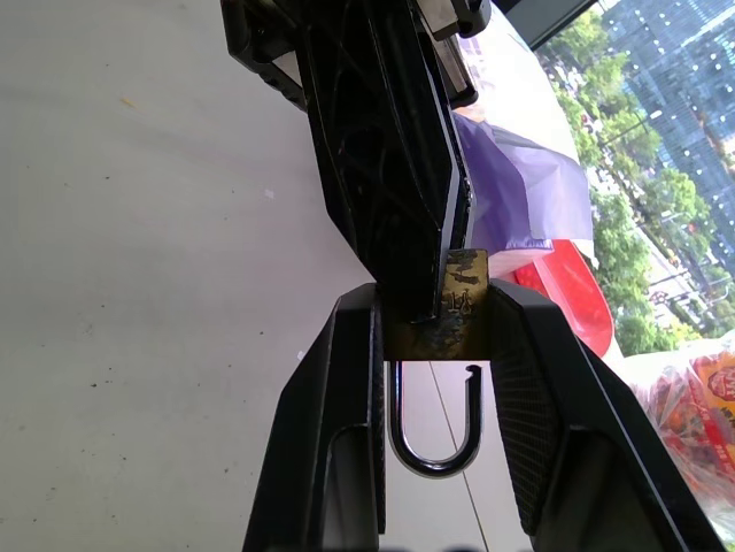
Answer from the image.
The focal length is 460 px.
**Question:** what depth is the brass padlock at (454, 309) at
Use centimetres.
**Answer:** About 9.1 centimetres

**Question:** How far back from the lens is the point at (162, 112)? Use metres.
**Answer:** About 0.229 metres

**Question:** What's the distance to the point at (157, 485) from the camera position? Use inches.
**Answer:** About 6.0 inches

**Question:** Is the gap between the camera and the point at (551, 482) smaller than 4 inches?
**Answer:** Yes

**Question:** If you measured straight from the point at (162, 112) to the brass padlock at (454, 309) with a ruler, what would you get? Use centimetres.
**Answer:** About 20.4 centimetres

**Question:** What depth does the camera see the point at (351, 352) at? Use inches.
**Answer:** About 2.8 inches

